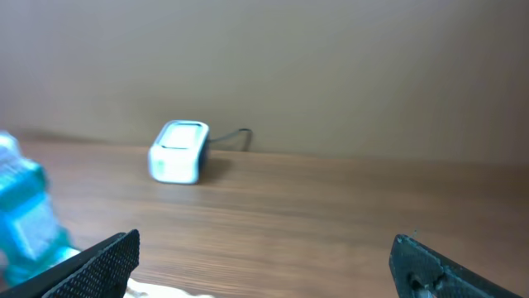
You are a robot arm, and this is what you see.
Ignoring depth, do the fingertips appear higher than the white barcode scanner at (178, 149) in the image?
No.
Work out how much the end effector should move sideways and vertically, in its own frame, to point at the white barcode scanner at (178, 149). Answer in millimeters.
Left 161 millimeters, then down 143 millimeters.
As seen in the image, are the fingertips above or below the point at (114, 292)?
Above.
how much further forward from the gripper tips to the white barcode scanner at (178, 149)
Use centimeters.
39.2 centimeters.
